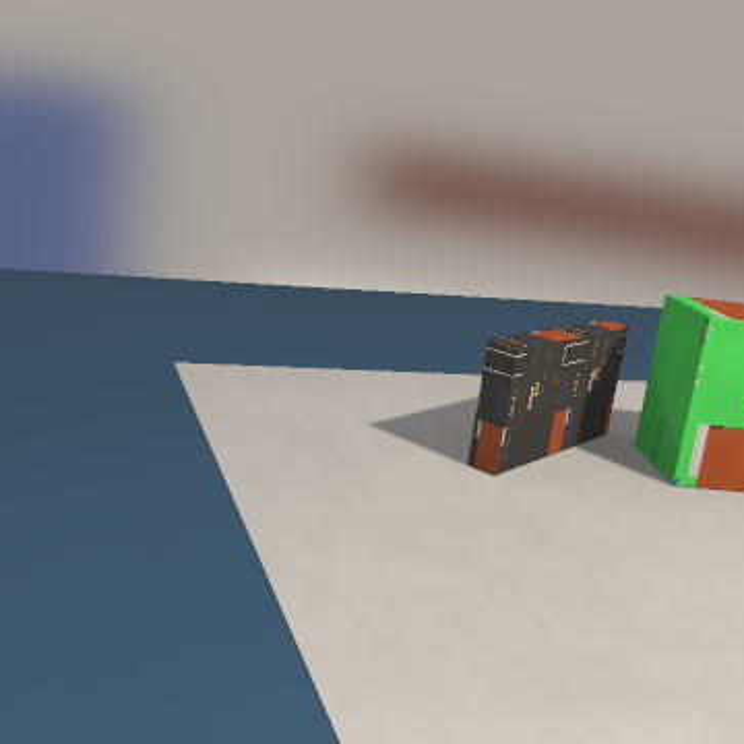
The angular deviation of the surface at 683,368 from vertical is 0°.
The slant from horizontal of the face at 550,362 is 90°.
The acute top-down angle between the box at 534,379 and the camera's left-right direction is 50°.
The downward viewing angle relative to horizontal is 15°.
